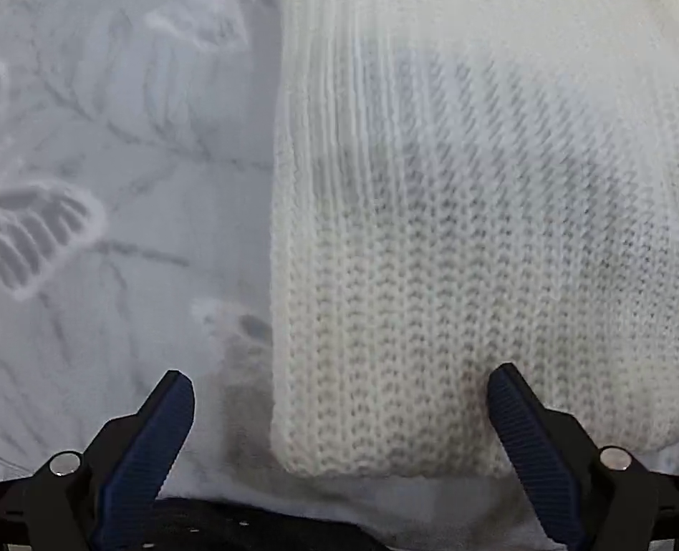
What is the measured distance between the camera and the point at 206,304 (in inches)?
5.88

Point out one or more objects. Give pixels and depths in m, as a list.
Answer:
- bed (3, 86): 0.168 m
- folded cream knitted garment (484, 187): 0.116 m

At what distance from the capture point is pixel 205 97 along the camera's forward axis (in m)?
0.17

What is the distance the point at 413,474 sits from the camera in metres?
0.11

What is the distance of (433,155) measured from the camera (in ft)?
0.38

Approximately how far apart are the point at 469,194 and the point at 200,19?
6.65 inches

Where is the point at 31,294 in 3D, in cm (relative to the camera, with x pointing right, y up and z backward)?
(-12.1, -0.9, -14.3)

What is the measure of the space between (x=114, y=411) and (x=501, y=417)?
0.12m

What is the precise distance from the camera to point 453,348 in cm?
11.5

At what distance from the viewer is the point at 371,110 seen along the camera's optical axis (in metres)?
0.12

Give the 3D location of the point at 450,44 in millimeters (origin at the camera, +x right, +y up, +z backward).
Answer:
(35, 71, -120)

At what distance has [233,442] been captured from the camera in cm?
13.7

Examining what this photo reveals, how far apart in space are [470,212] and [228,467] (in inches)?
4.37

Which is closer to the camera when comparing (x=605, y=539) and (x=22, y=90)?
(x=605, y=539)

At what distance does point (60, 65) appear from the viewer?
0.17 metres

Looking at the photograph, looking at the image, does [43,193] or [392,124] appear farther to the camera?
[43,193]

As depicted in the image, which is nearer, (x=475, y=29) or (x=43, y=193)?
(x=475, y=29)

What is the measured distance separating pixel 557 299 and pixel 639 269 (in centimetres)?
3.3
